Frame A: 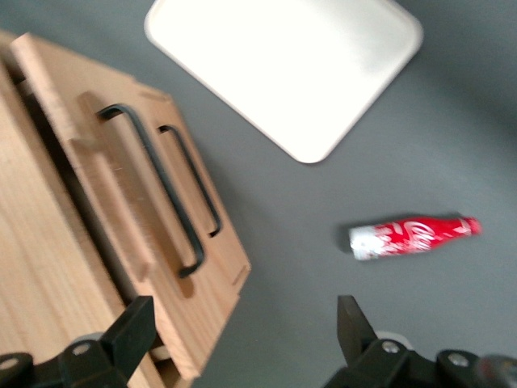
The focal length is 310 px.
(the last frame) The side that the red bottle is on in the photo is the right.
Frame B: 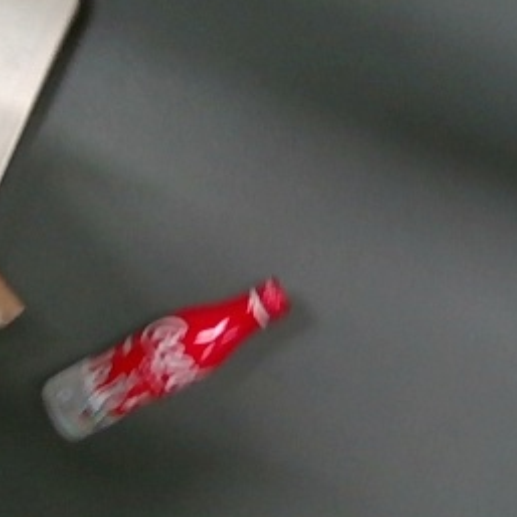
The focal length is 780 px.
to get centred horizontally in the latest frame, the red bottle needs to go right.
